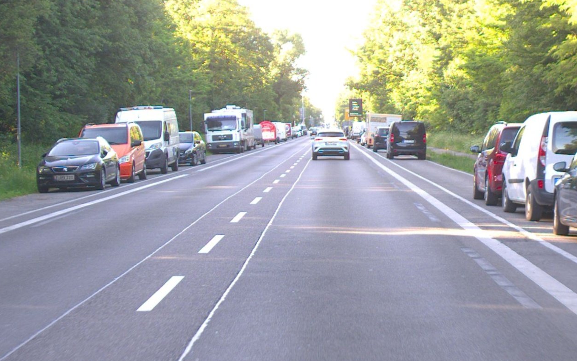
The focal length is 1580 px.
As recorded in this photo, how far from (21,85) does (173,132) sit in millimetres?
7921

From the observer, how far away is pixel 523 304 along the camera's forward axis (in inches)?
521

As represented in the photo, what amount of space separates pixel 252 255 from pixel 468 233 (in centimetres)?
479

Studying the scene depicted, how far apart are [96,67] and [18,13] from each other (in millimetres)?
18794

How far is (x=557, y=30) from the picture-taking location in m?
66.9

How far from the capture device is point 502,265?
55.1 feet

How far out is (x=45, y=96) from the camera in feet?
225

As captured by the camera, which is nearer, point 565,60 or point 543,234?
point 543,234

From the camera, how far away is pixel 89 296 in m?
14.2

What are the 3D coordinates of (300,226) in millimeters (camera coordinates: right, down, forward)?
(183, 670, 23247)

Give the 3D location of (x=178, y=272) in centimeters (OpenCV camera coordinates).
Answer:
(-112, 93, 1617)

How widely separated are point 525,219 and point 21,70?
129 feet

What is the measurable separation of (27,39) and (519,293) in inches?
1633

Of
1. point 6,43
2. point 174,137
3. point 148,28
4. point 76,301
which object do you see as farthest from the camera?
point 148,28

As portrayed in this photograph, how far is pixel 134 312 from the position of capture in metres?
12.8

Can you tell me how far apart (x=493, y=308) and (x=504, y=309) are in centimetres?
9

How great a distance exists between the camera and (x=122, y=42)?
79.8 metres

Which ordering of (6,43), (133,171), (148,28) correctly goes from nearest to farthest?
(133,171) → (6,43) → (148,28)

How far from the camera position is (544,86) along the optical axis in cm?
6927

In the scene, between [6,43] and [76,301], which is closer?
[76,301]

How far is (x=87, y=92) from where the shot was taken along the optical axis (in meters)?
73.7

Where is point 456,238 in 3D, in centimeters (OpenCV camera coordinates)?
(220, 75, 2065)
